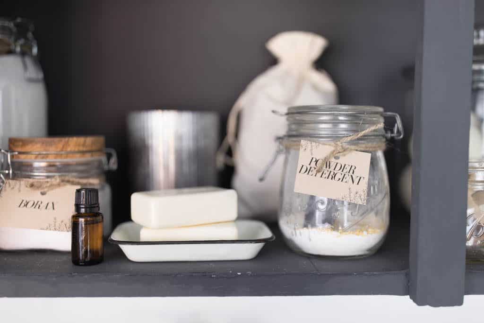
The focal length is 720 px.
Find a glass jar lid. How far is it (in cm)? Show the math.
Location: (340, 121)
Edges: (286, 119), (401, 124)
Apparent span = sqrt((401 - 286)**2 + (124 - 119)**2) = 115 px
Real span ~ 11.2 cm
Depth = focal length * real span / apparent span = 720 * 11.2 / 115 = 70.1 cm
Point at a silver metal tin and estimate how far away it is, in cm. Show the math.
Location: (172, 149)
Edges: (129, 154), (218, 144)
Apparent span = sqrt((218 - 129)**2 + (154 - 144)**2) = 90 px
Real span ~ 10.0 cm
Depth = focal length * real span / apparent span = 720 * 10.0 / 90 = 80.0 cm
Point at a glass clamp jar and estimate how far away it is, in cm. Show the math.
Location: (326, 213)
Edges: (331, 255), (341, 105)
Apparent span = sqrt((341 - 331)**2 + (255 - 105)**2) = 150 px
Real span ~ 14.5 cm
Depth = focal length * real span / apparent span = 720 * 14.5 / 150 = 69.6 cm
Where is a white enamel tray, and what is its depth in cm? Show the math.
Location: (193, 247)
Edges: (112, 243), (273, 239)
Apparent span = sqrt((273 - 112)**2 + (243 - 239)**2) = 161 px
Real span ~ 15.1 cm
Depth = focal length * real span / apparent span = 720 * 15.1 / 161 = 67.5 cm
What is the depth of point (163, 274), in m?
0.64
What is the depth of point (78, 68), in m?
0.89
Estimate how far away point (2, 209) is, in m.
0.70
